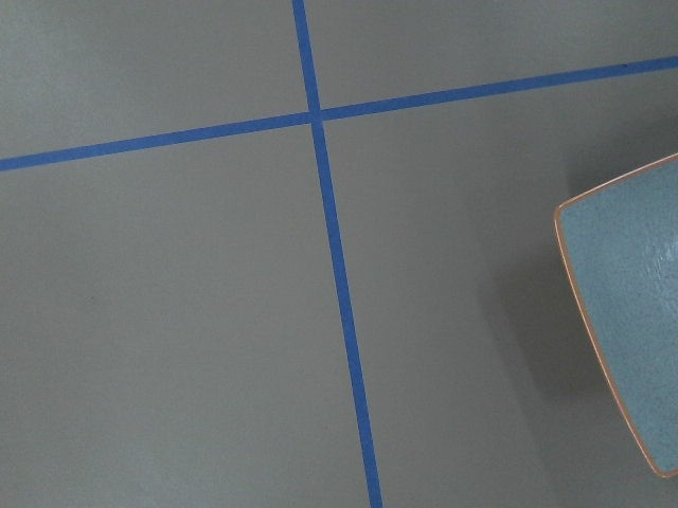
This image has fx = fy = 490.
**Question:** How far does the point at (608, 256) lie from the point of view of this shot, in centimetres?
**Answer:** 35.6 centimetres

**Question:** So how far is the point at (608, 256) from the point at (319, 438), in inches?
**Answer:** 10.5 inches

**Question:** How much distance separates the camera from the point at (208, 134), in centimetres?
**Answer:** 41.9 centimetres

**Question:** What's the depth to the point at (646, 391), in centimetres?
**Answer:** 35.3 centimetres

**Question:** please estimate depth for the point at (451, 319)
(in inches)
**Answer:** 16.2 inches

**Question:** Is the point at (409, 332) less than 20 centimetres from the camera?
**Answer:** No

